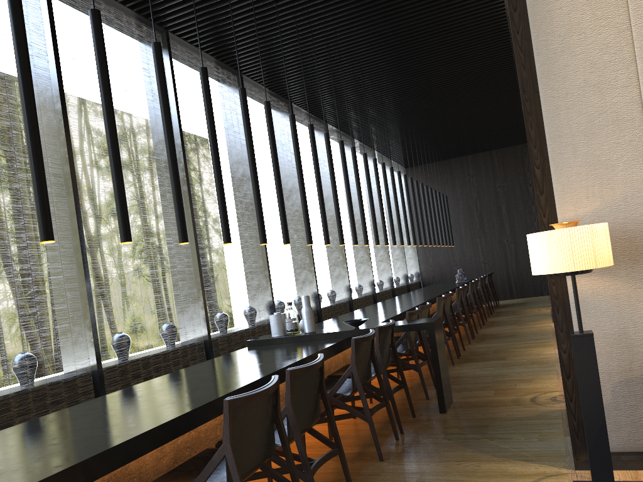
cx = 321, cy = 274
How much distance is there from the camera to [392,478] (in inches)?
131

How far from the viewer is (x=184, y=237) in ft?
11.3

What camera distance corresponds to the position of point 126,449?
2.26 meters

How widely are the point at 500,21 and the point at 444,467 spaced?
17.7ft

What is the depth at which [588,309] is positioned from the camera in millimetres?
3026

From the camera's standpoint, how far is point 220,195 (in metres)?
3.91

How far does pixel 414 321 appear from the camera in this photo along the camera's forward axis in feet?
15.8

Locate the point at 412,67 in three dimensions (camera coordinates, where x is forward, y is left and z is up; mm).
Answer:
(7681, -1254, 2854)

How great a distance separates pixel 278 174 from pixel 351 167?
658cm

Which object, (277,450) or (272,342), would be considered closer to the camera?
(277,450)

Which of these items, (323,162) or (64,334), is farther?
(323,162)

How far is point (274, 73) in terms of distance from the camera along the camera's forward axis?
712cm

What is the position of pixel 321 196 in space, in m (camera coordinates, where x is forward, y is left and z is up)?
(5.74, 0.00, 0.80)

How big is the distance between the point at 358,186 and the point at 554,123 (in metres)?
4.07

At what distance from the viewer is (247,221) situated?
7.05 m

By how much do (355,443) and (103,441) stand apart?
7.27 feet

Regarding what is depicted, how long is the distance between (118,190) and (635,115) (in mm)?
2743

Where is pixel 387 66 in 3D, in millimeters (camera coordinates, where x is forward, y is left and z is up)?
(7494, -893, 2793)

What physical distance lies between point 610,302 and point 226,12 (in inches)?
175

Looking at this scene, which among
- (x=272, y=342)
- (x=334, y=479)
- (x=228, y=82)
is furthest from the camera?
(x=228, y=82)

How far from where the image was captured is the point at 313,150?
5.75 m

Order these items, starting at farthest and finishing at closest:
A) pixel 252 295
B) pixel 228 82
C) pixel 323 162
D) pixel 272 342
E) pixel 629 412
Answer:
pixel 323 162
pixel 228 82
pixel 252 295
pixel 272 342
pixel 629 412

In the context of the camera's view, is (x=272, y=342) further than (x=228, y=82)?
No
